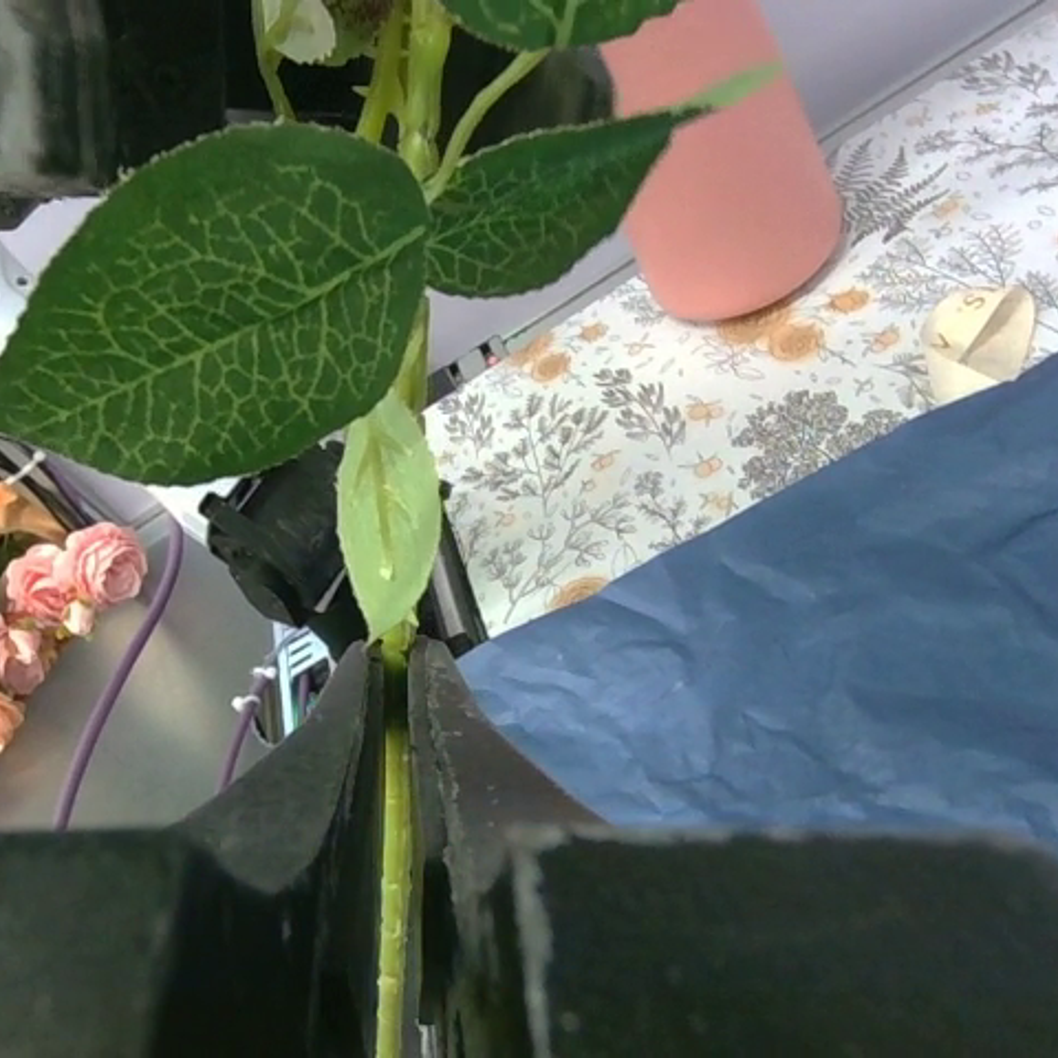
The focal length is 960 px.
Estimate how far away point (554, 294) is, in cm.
73.6
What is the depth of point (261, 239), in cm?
9.9
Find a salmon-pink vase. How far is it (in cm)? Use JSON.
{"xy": [735, 214], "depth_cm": 54.0}
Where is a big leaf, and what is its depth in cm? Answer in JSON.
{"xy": [203, 351], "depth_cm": 10.2}
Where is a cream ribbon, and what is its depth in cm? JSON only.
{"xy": [981, 325], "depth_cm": 46.9}
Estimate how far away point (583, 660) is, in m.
0.46
